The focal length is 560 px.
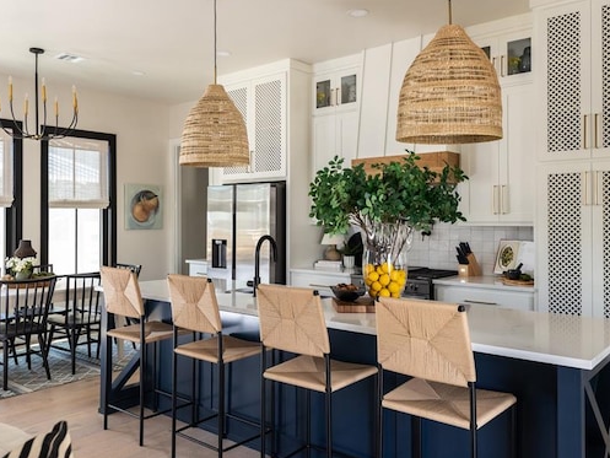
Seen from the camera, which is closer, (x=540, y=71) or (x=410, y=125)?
(x=410, y=125)

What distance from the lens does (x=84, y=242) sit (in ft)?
20.8

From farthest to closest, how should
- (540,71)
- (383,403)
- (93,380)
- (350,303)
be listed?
1. (93,380)
2. (540,71)
3. (350,303)
4. (383,403)

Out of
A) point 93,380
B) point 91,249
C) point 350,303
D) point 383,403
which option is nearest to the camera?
point 383,403

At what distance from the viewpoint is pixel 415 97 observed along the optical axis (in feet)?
7.62

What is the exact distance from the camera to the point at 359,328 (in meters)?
2.44

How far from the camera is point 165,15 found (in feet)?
13.1

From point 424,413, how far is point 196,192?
5.79 metres

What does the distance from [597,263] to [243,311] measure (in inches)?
90.5

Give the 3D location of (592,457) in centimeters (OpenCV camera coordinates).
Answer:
(119, 95, 239)

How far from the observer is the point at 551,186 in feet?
12.4

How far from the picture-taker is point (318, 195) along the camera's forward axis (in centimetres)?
286

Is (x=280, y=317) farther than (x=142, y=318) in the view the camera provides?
No

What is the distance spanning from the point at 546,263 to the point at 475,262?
897mm

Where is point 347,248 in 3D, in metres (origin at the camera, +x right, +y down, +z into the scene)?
(0.40, 0.19, 5.30)

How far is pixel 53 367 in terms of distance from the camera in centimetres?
487

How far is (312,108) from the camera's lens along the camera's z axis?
5.40 meters

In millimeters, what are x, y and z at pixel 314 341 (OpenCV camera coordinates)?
(41, 488, 2418)

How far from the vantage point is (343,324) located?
2508 mm

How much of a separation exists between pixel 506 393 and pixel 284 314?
972mm

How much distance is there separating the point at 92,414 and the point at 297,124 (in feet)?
10.1

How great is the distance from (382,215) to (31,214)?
4.46 metres

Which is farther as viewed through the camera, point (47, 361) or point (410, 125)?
point (47, 361)
